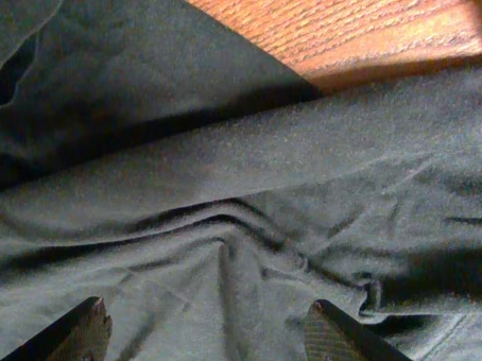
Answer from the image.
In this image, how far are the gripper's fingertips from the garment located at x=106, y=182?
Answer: I estimate 9.3 centimetres.
